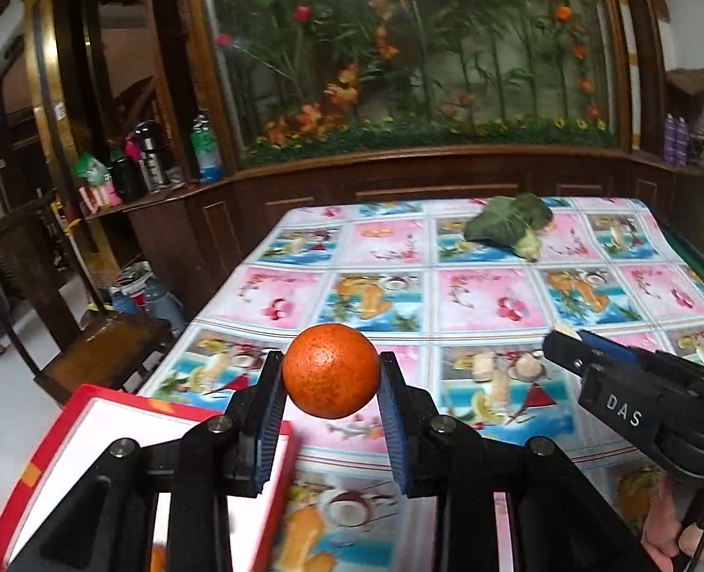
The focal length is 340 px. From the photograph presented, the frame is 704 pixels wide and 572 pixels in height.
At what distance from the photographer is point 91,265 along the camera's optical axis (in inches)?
69.12

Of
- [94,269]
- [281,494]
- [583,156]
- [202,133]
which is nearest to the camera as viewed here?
[281,494]

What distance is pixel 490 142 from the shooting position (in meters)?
1.18

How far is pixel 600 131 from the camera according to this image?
1.03 m

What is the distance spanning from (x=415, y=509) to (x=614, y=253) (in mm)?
487

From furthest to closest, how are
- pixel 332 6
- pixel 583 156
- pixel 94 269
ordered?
pixel 94 269, pixel 583 156, pixel 332 6

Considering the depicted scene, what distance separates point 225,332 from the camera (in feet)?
1.30

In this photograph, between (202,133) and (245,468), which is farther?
(202,133)

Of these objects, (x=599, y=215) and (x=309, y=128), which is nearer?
(x=599, y=215)

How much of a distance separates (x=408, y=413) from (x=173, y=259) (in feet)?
5.63

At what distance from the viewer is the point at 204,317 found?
1.374 ft

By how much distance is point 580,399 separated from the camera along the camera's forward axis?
0.12 meters

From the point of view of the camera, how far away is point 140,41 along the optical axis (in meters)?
2.52

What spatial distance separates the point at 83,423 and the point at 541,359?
494 mm

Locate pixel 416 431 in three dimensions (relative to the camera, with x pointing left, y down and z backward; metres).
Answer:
(-0.017, 0.037, -0.079)

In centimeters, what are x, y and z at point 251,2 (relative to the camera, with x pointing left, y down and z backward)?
(40.7, -120.7, -100.0)

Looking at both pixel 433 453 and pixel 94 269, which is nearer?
pixel 433 453

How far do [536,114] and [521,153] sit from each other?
0.22 metres

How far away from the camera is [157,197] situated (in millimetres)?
1390

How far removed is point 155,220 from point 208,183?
0.34 m

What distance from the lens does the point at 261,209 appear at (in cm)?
146.7

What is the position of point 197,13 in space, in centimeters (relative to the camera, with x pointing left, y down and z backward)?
(66.0, -120.0, -98.7)

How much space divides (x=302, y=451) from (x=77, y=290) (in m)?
3.28
